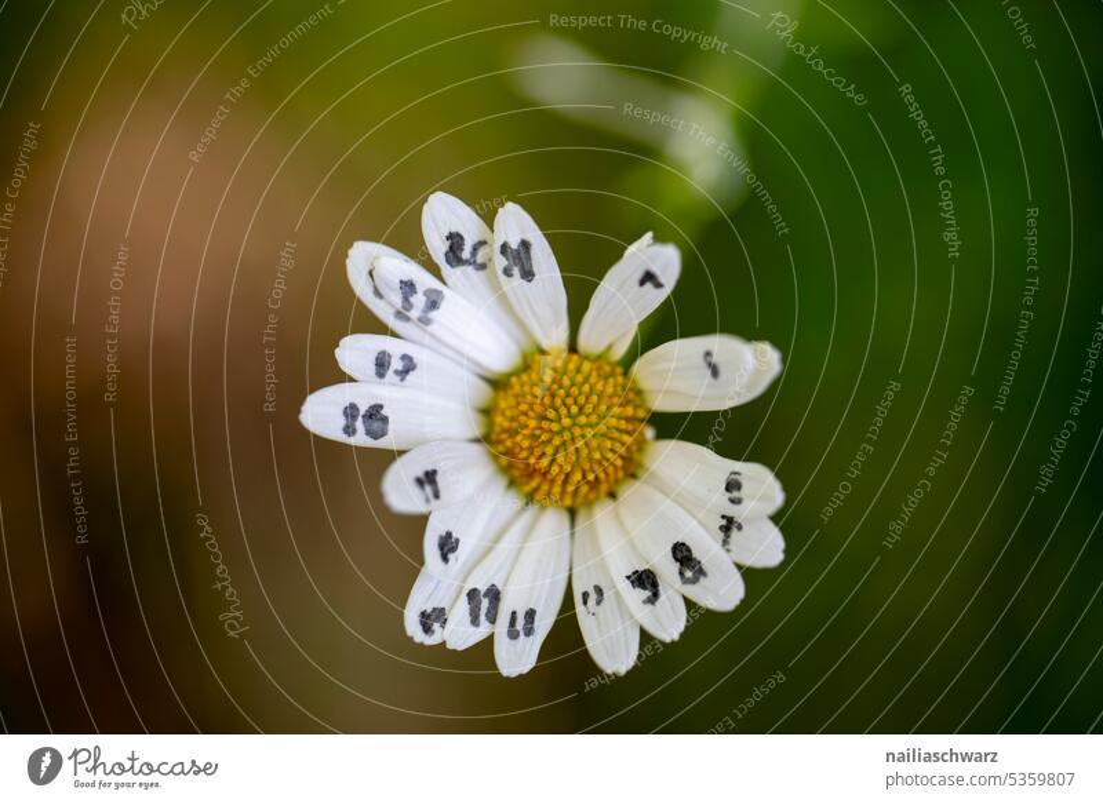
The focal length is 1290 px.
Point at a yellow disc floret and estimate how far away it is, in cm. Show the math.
Position in the image: (567, 427)
Edges: (497, 460), (640, 394)
Span in the image = sqrt((640 - 497)**2 + (460 - 394)**2) = 157 px
Physical span ~ 1.3 cm
Depth = focal length * physical span / span in the image = 1290 * 1.3 / 157 = 10.7 cm
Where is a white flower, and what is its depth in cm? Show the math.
Position in the image: (549, 441)
Edges: (371, 243), (706, 607)
Span in the image = sqrt((706 - 371)**2 + (607 - 243)**2) = 495 px
Physical span ~ 4.0 cm
Depth = focal length * physical span / span in the image = 1290 * 4.0 / 495 = 10.4 cm
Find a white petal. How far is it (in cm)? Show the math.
Position in the image: (386, 416)
Edges: (301, 411), (481, 423)
Span in the image = sqrt((481 - 301)**2 + (423 - 411)**2) = 180 px
Physical span ~ 1.4 cm
Depth = focal length * physical span / span in the image = 1290 * 1.4 / 180 = 10.0 cm
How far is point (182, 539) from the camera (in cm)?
12.5
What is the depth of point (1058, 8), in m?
0.118
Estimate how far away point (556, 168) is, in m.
0.123
